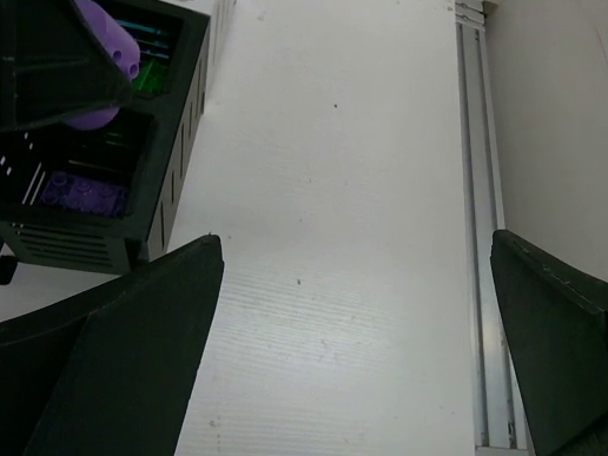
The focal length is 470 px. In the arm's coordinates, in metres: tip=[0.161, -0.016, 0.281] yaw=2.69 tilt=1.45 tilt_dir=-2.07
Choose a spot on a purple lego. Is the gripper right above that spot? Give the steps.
Purple lego: at (72, 192)
Where the gripper would land: (251, 380)
Gap right in the image ≈ -0.150 m
Gap up in the image ≈ 0.113 m
Image right, in the arm's axes = (cos(yaw), sin(yaw)) = (cos(2.69), sin(2.69)) = (-0.900, 0.436)
Image up, in the arm's axes = (-sin(yaw), cos(yaw)) = (-0.436, -0.900)
Move = gap right × image right + gap up × image up = -0.150 × (-0.900, 0.436) + 0.113 × (-0.436, -0.900) = (0.086, -0.167) m
Target = tip + move = (0.161, -0.016) + (0.086, -0.167) = (0.247, -0.183) m
Length of the move = √(0.086² + (-0.167)²) = 0.188 m
Lined up (within 0.02 m)? 0.188 ≥ 0.02, so no
